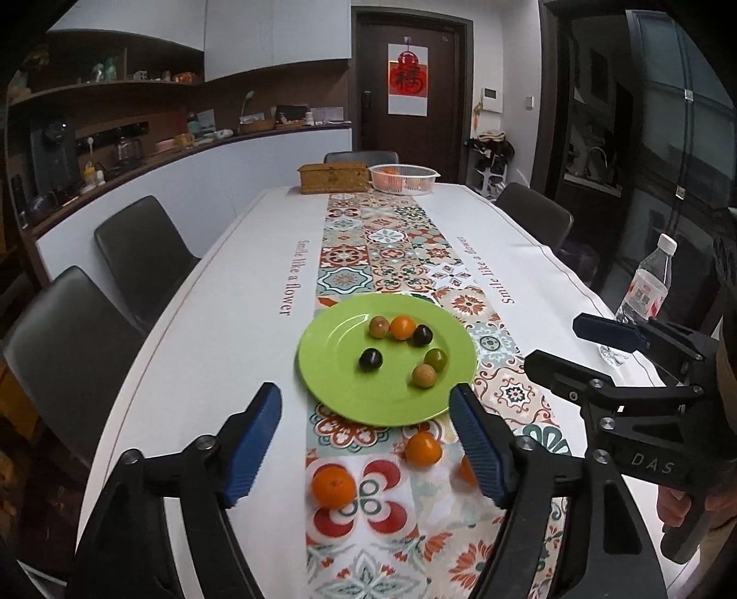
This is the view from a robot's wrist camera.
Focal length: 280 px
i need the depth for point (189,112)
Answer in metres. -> 1.45 meters
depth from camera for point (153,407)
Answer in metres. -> 0.28 meters
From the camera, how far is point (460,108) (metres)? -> 1.77 meters
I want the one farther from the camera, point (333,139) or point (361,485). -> point (333,139)
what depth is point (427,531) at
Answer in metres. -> 0.19 meters
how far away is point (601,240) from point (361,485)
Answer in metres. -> 2.73 meters
